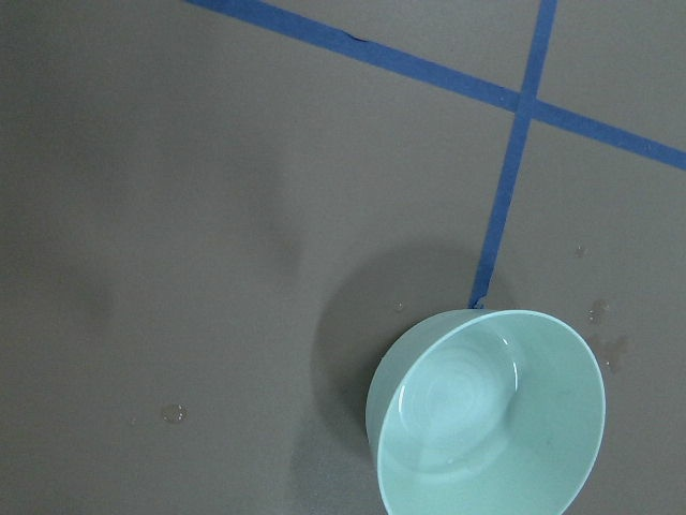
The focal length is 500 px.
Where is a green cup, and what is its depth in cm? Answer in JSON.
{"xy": [487, 399], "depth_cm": 26.4}
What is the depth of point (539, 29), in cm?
24.5
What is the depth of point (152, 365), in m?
0.215
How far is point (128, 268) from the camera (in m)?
0.206
